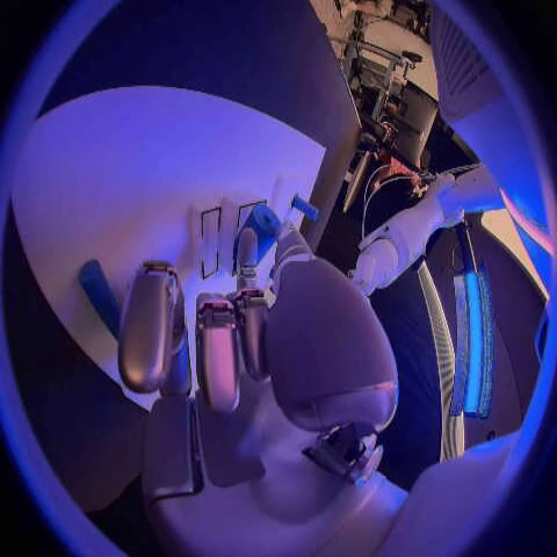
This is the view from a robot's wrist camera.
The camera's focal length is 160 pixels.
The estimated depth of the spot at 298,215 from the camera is 0.315 m.
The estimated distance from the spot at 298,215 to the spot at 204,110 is 0.260 m.
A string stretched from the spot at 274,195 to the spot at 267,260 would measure 0.103 m.
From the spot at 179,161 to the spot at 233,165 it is 0.051 m.
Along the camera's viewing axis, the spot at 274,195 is 0.197 m out.
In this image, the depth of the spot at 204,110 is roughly 0.074 m.
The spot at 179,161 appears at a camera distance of 0.080 m.
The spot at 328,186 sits 0.431 m from the camera.
